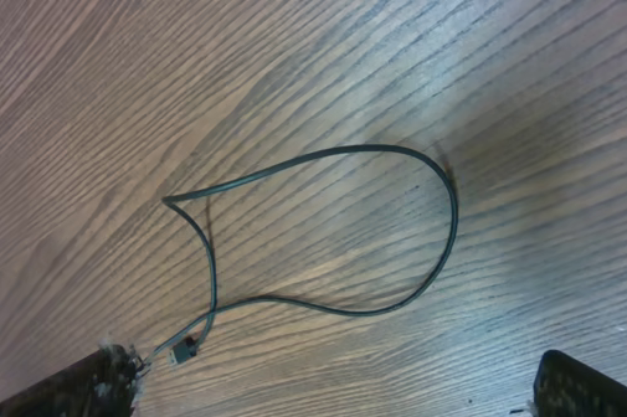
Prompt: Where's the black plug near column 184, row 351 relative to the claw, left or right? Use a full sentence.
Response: To grasp the black plug near column 184, row 351, the jaws have to slide left.

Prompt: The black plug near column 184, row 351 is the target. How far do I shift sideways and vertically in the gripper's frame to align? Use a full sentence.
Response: To line the gripper up with the black plug near column 184, row 351 in its own frame, it should move 130 mm left and 162 mm down.

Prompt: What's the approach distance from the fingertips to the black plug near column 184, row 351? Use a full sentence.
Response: Moving straight along its axis, the tool tip reaches the level of the black plug near column 184, row 351 after 181 mm.

